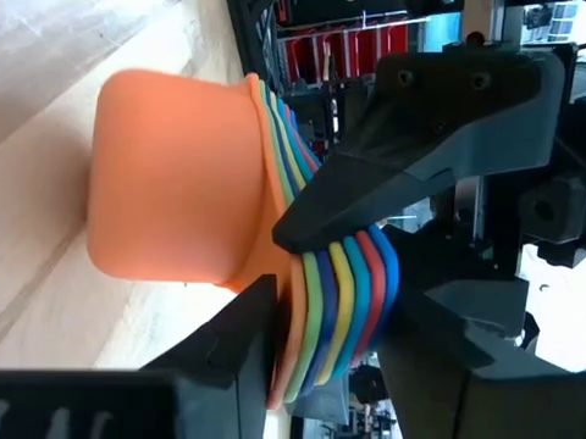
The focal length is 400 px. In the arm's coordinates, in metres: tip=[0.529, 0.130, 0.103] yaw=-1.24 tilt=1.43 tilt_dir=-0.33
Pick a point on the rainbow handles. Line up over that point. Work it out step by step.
Rainbow handles: pixel (335, 288)
Where the gripper would land: (14, 312)
Gap right in the image ≈ -0.020 m (measured in the arm's xy plane; from this camera angle, the point appears right of the landing spot)
Gap up in the image ≈ -0.008 m (measured in the arm's xy plane; from this camera angle, the point appears above the landing spot)
Image right, in the arm's axes = (cos(yaw), sin(yaw)) = (cos(-1.24), sin(-1.24)) = (0.325, -0.946)
Image up, in the arm's axes = (-sin(yaw), cos(yaw)) = (0.946, 0.325)
Move = gap right × image right + gap up × image up = -0.020 × (0.325, -0.946) + (-0.008) × (0.946, 0.325) = (-0.014, 0.016) m
Goal = tip + move = (0.529, 0.130) + (-0.014, 0.016) = (0.515, 0.146) m
Length of the move = √((-0.014)² + 0.016²) = 0.021 m
Lined up to begin with (within 0.02 m)? 0.021 ≥ 0.02, so no
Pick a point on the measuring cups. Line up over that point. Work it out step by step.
Measuring cups: pixel (176, 183)
Where the gripper would land: (14, 312)
Gap right in the image ≈ -0.016 m (measured in the arm's xy plane; from this camera angle, the point appears right of the landing spot)
Gap up in the image ≈ 0.031 m
Image right, in the arm's axes = (cos(yaw), sin(yaw)) = (cos(-1.24), sin(-1.24)) = (0.325, -0.946)
Image up, in the arm's axes = (-sin(yaw), cos(yaw)) = (0.946, 0.325)
Move = gap right × image right + gap up × image up = -0.016 × (0.325, -0.946) + 0.031 × (0.946, 0.325) = (0.024, 0.025) m
Goal = tip + move = (0.529, 0.130) + (0.024, 0.025) = (0.553, 0.155) m
Length of the move = √(0.024² + 0.025²) = 0.035 m
Lined up to begin with (within 0.02 m)? 0.035 ≥ 0.02, so no
